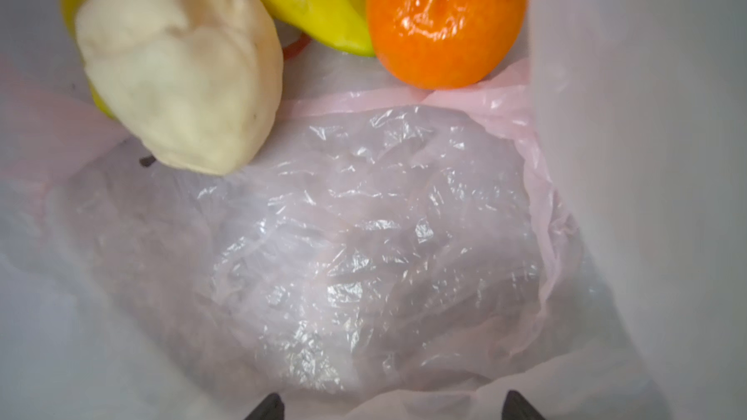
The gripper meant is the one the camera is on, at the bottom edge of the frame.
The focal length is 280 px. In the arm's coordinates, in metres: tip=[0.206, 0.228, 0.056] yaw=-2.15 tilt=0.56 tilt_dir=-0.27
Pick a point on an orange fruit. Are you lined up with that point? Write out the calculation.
Orange fruit: at (442, 42)
Spot straight below the gripper: (410, 366)
Offset right in the picture ≈ 0.017 m
Offset up in the picture ≈ 0.120 m
Picture right, in the arm's axes = (cos(yaw), sin(yaw)) = (cos(-2.15), sin(-2.15)) = (-0.547, -0.837)
Picture up, in the arm's axes = (-sin(yaw), cos(yaw)) = (0.837, -0.547)
Move = offset right × picture right + offset up × picture up = 0.017 × (-0.547, -0.837) + 0.120 × (0.837, -0.547) = (0.091, -0.080) m
New position = tip + move = (0.206, 0.228) + (0.091, -0.080) = (0.297, 0.148) m
Distance to move = √(0.091² + (-0.080)²) = 0.121 m
Lined up (within 0.02 m)? 0.121 ≥ 0.02, so no
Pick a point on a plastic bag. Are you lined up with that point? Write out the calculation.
Plastic bag: at (373, 276)
Spot straight below the gripper: (410, 366)
Offset right in the picture ≈ -0.018 m
Offset up in the picture ≈ 0.040 m
Picture right, in the arm's axes = (cos(yaw), sin(yaw)) = (cos(-2.15), sin(-2.15)) = (-0.547, -0.837)
Picture up, in the arm's axes = (-sin(yaw), cos(yaw)) = (0.837, -0.547)
Move = offset right × picture right + offset up × picture up = -0.018 × (-0.547, -0.837) + 0.040 × (0.837, -0.547) = (0.043, -0.007) m
New position = tip + move = (0.206, 0.228) + (0.043, -0.007) = (0.249, 0.221) m
Distance to move = √(0.043² + (-0.007)²) = 0.044 m
Lined up (within 0.02 m)? 0.044 ≥ 0.02, so no
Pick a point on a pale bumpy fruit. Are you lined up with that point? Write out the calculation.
Pale bumpy fruit: at (184, 63)
Spot straight below the gripper: (410, 366)
Offset right in the picture ≈ -0.071 m
Offset up in the picture ≈ 0.109 m
Picture right, in the arm's axes = (cos(yaw), sin(yaw)) = (cos(-2.15), sin(-2.15)) = (-0.547, -0.837)
Picture up, in the arm's axes = (-sin(yaw), cos(yaw)) = (0.837, -0.547)
Move = offset right × picture right + offset up × picture up = -0.071 × (-0.547, -0.837) + 0.109 × (0.837, -0.547) = (0.130, 0.000) m
New position = tip + move = (0.206, 0.228) + (0.130, 0.000) = (0.336, 0.228) m
Distance to move = √(0.130² + 0.000²) = 0.130 m
Lined up (within 0.02 m)? 0.130 ≥ 0.02, so no
